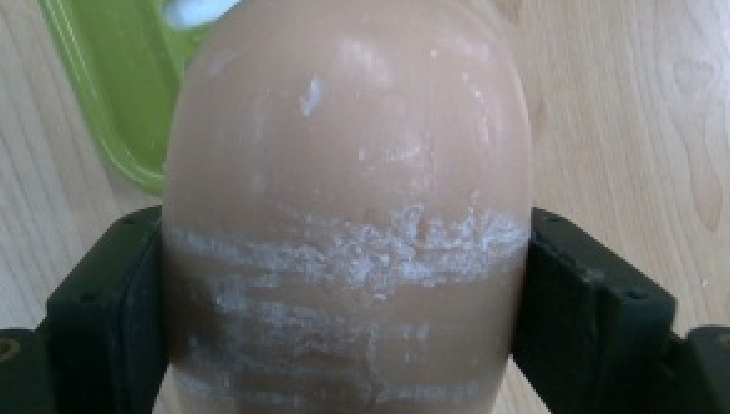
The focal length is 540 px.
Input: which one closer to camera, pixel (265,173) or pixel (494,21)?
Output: pixel (265,173)
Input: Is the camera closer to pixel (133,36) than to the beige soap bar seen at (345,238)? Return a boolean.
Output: false
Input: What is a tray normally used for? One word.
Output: Holding
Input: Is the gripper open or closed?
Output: The gripper is closed around a rounded object.
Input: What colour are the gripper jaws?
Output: Black
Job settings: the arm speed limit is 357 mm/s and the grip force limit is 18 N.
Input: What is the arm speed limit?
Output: The arm speed limit is 357 mm/s.
